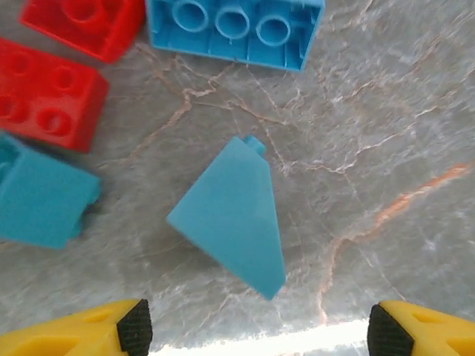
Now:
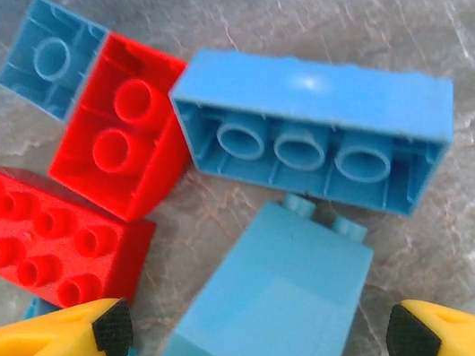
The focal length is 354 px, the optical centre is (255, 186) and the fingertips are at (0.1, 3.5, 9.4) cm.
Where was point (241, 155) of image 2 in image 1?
[189, 28]
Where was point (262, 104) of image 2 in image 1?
out of view
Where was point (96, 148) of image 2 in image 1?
[67, 2]
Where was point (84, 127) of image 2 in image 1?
out of view
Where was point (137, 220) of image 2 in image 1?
[96, 75]
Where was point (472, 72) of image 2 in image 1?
out of view
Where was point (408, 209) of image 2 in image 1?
[300, 64]
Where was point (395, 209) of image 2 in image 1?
[292, 66]
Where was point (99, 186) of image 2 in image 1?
[70, 35]
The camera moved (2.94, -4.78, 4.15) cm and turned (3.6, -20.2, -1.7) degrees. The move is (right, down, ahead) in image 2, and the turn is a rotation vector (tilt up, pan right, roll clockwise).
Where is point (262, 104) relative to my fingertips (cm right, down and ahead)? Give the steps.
In image 1: out of view, so can't triangulate
Depth by eye ≈ 8.2 cm
Right of the camera = (x - centre x) × depth / focal length = (262 - 255) × 8.2 / 354 = 0.2 cm
Down from the camera = (y - centre y) × depth / focal length = (104 - 186) × 8.2 / 354 = -1.9 cm
Offset = (right, down, depth) - fingertips = (0.2, -1.9, 8.2) - (0.1, 3.5, 9.4) = (0.1, -5.4, -1.2) cm
Would closing now pinch that exact spot? no
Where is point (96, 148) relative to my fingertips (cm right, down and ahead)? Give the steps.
In image 1: (67, 2)
Lens distortion: small
Corrected for the turn = (67, 2) rotated by (-3.6, 20.2, 1.7) degrees = (214, 44)
Disparity in x = 214 - 96 = 118 px
Pixels from centre = 214 - 255 = -41 px
Depth = (focal length × move right - pixels from centre × move ahead) / disparity = (354 × 2.94 - (-41) × 4.15) / 118 = (1040.76 - (-170.15)) / 118 = 1210.91 / 118 = 10.3 cm
Right of the camera = (x - centre x) × depth / focal length = (96 - 255) × 10.3 / 354 = -4.6 cm
Down from the camera = (y - centre y) × depth / focal length = (148 - 186) × 10.3 / 354 = -1.1 cm
Offset = (right, down, depth) - fingertips = (-4.6, -1.1, 10.3) - (0.1, 3.5, 9.4) = (-4.7, -4.6, 0.9) cm
Would closing now pinch that exact spot? no
